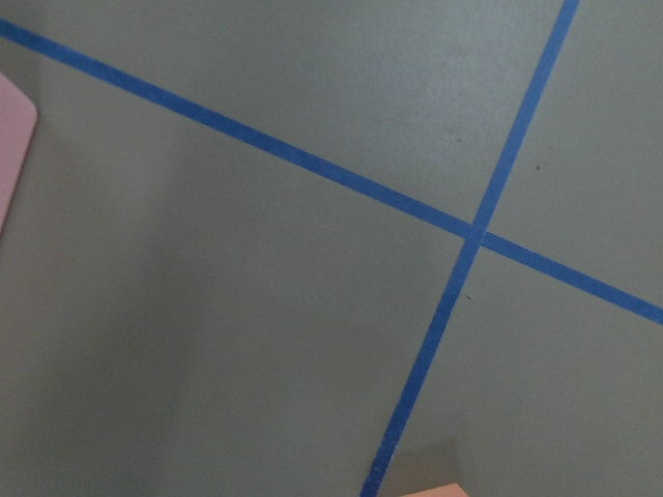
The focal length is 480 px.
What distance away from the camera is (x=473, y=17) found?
0.31 m

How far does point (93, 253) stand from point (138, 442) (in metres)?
0.11

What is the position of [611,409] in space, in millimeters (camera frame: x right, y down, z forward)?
(177, 103, 301)

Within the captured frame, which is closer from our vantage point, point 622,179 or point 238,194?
point 238,194

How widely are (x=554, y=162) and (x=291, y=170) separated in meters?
0.17

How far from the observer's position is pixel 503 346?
0.30m

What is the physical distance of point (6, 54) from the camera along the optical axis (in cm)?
27.8

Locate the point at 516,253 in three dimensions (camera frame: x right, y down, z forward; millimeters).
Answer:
(116, 4, 301)

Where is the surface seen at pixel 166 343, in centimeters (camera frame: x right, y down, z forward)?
(-9.6, 5.6, 27.6)

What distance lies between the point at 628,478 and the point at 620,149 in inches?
8.29

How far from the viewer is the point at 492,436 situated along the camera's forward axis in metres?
0.29

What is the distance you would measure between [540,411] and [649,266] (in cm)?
11.9

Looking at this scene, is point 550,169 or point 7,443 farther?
point 550,169

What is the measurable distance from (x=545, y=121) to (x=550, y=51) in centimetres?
4.7

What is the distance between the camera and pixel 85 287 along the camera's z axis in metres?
0.27

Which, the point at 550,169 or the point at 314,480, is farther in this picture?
the point at 550,169

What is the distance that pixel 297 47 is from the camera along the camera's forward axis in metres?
0.29

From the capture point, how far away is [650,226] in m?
0.31

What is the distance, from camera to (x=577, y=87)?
31.2 cm

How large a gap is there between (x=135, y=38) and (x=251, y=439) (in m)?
0.25

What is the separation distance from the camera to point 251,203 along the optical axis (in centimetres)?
28.6
